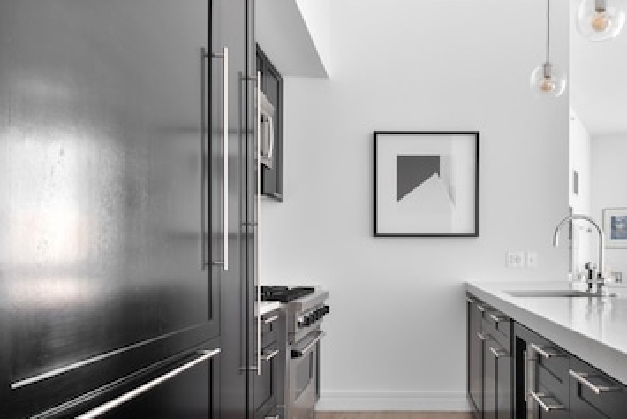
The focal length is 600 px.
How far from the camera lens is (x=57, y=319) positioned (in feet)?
3.49

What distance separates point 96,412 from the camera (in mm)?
1075

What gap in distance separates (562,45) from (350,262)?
204 centimetres

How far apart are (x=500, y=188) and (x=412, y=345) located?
1.20 m

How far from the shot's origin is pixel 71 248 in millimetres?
1116

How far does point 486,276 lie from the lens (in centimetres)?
386

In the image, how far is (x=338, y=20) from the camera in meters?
4.17

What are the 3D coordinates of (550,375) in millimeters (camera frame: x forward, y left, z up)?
(1569, -661, -463)

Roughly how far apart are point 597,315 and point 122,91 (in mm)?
1355

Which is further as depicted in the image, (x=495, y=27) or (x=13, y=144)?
(x=495, y=27)

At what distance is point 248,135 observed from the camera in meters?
2.24

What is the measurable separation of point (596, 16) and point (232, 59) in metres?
1.45

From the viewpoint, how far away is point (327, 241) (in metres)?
4.02

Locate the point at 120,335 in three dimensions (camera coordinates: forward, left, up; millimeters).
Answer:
(1272, 383, -259)

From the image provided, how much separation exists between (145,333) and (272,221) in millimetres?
2698

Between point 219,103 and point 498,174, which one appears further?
point 498,174

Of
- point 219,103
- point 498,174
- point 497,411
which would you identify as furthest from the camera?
point 498,174

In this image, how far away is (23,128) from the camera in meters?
1.00

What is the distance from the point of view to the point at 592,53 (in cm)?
517

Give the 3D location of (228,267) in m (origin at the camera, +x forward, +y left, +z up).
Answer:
(1.95, 0.26, -0.19)

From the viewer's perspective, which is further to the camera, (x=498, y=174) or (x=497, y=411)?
(x=498, y=174)

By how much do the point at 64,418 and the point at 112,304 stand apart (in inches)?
9.8

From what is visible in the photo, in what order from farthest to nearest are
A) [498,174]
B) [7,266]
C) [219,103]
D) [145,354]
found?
[498,174] > [219,103] > [145,354] > [7,266]
